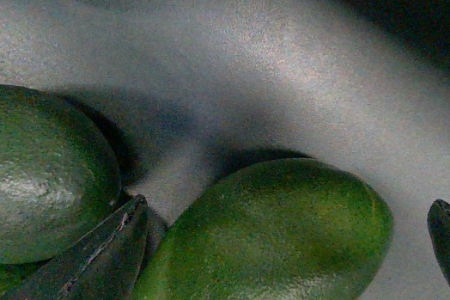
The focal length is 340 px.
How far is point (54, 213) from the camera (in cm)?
10.0
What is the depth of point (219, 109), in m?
0.139
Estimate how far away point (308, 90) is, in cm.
13.8
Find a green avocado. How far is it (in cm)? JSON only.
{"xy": [282, 242], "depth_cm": 9.7}
